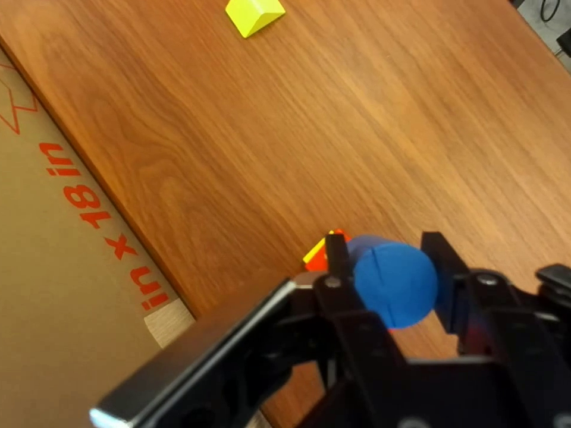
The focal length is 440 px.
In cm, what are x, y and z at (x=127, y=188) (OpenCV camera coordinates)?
(-13.0, -2.1, 37.0)

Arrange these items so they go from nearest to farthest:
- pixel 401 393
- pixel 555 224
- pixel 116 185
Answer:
pixel 401 393
pixel 555 224
pixel 116 185

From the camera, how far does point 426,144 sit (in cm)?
34.6

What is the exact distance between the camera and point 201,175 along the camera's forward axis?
0.364m

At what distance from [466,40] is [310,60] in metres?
0.129

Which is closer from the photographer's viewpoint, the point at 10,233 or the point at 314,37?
the point at 10,233

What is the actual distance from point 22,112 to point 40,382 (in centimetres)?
23.8

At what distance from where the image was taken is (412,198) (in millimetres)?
345

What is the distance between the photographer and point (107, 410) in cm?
8.2

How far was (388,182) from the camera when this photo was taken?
347mm

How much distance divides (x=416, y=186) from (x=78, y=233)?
259 millimetres

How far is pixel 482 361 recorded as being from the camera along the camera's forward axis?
0.089 meters

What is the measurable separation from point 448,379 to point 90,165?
14.23 inches

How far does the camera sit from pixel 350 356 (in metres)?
0.088

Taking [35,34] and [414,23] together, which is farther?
[35,34]

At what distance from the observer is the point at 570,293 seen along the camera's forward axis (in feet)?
0.369

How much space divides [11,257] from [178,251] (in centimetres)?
11.9

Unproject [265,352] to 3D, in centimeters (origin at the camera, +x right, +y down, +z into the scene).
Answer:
(-0.4, 3.1, 9.8)

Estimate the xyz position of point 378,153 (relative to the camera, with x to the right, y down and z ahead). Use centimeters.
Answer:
(7.6, -5.0, 35.0)

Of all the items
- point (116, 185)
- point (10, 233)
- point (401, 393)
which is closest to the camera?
point (401, 393)

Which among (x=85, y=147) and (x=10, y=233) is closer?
(x=10, y=233)

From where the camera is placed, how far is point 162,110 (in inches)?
14.61

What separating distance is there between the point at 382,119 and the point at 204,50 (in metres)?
0.159
